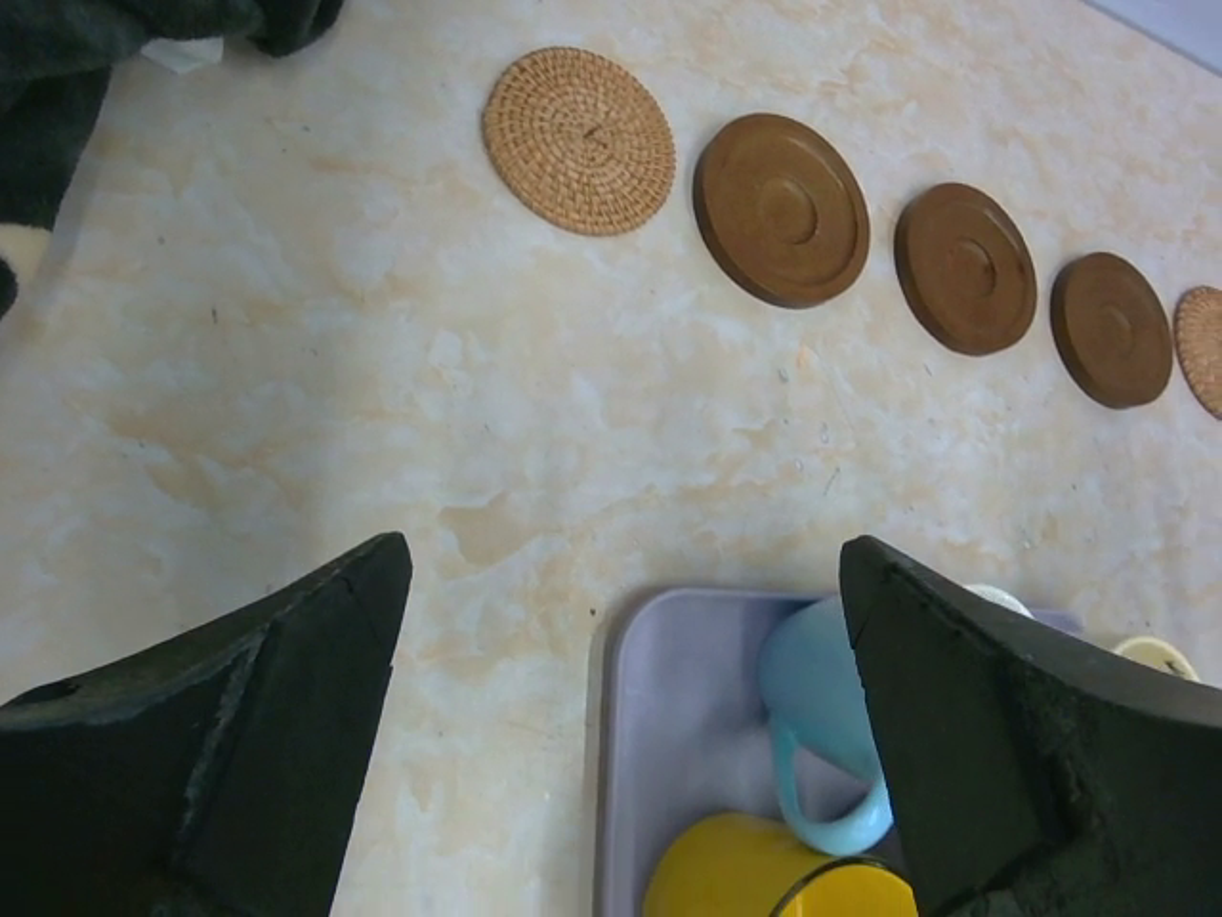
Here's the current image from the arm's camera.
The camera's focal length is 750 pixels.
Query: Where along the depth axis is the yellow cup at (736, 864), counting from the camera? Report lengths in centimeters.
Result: 27.2cm
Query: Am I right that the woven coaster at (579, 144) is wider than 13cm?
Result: Nope
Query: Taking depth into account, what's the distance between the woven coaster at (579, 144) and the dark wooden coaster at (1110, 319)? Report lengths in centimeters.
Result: 38.4cm
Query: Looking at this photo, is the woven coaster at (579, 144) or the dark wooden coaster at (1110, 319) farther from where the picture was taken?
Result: The dark wooden coaster
